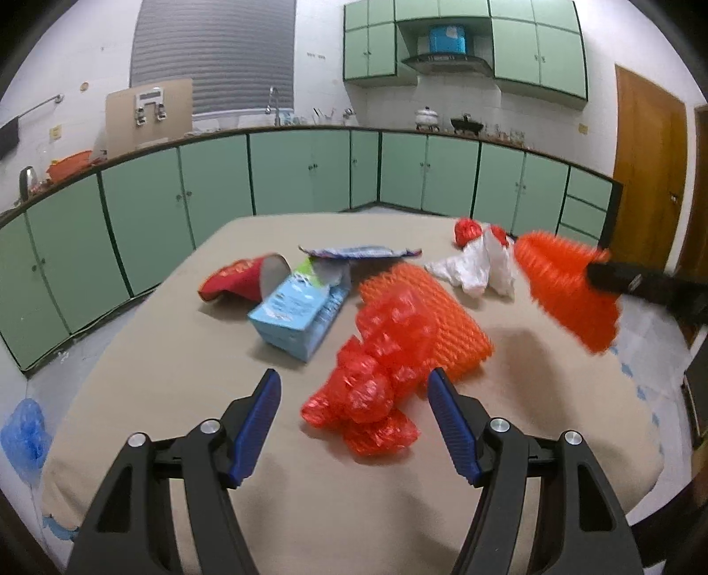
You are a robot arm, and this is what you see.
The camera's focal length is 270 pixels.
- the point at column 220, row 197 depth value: 129.6 cm
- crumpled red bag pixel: column 367, row 389
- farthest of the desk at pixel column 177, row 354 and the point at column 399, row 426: The desk at pixel column 177, row 354
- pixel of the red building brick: Not in this picture
